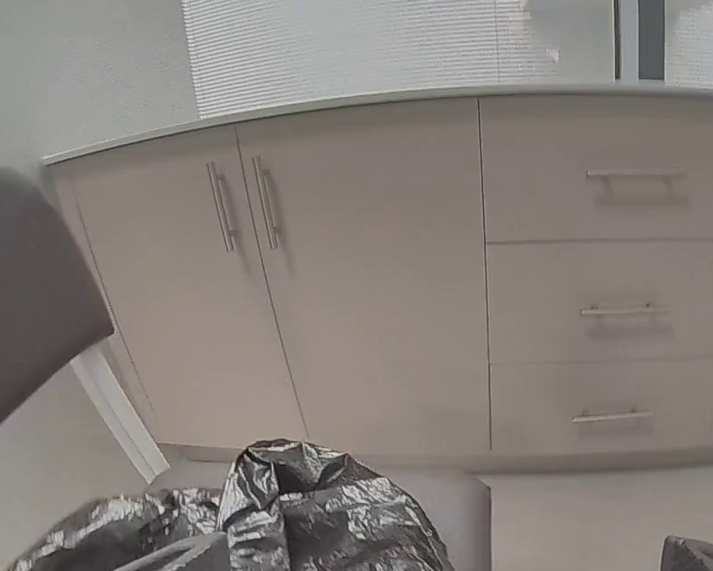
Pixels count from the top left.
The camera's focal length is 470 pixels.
Please tell me the depth of pixel (200,46) as seen from the camera. -> 122.2 cm
What's the depth to pixel (259,20)? -> 115.5 cm
camera to pixel (612,320) longer than camera to pixel (98,303)? Write 1 for yes and 0 for no. -> 1
